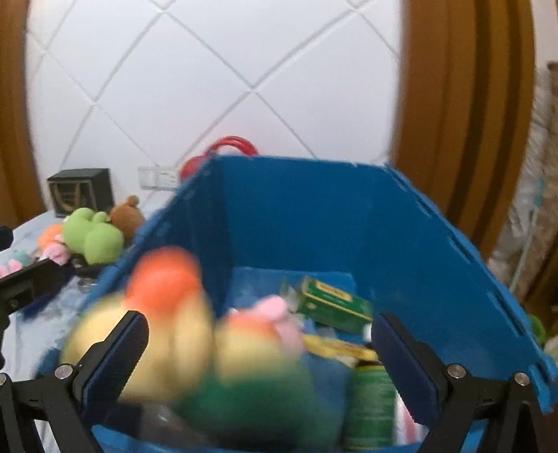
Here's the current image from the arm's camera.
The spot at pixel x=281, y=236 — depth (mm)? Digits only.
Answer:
641
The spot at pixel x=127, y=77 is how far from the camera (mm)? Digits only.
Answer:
695
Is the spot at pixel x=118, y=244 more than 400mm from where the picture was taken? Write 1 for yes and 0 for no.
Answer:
1
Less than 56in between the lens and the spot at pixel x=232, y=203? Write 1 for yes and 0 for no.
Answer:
1
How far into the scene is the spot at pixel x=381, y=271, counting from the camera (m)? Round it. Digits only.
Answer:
0.51
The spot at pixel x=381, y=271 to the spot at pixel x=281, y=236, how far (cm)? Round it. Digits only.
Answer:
25
